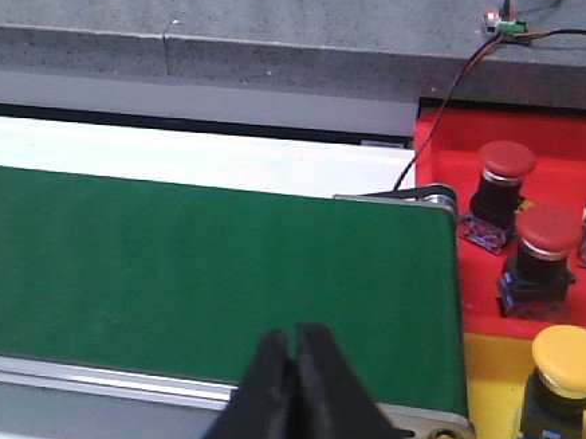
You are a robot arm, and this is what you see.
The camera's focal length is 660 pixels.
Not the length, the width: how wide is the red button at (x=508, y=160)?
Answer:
3.5 cm
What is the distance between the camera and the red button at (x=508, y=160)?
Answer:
44.3 cm
